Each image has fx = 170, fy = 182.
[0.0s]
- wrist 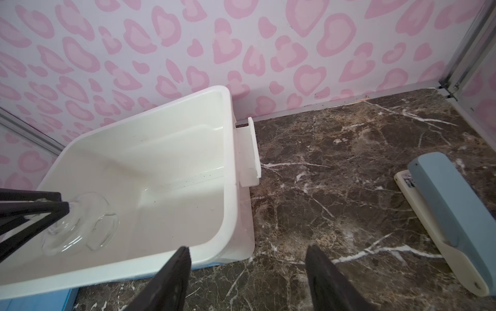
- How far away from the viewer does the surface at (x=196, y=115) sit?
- 30.5 cm.
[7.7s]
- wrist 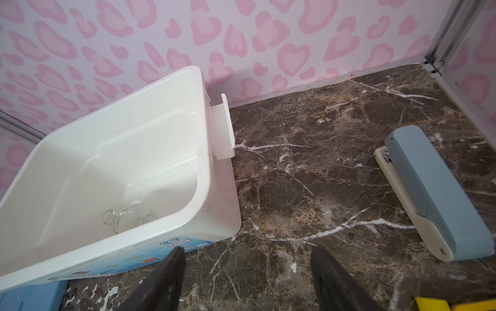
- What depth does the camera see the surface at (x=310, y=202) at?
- 28.5 cm.
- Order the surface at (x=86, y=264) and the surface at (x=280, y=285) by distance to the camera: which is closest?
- The surface at (x=86, y=264).
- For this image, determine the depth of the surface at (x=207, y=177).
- 16.0 cm.
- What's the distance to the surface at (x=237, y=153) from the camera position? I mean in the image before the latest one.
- 20.5 cm.
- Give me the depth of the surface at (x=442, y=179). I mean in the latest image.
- 19.9 cm.
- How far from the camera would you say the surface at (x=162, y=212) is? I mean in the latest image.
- 36.0 cm.
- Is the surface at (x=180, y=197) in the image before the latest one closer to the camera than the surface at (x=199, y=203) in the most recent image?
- No.
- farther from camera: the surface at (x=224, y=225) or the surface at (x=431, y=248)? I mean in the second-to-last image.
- The surface at (x=431, y=248).
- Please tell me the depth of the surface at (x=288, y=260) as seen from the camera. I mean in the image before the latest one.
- 27.1 cm.
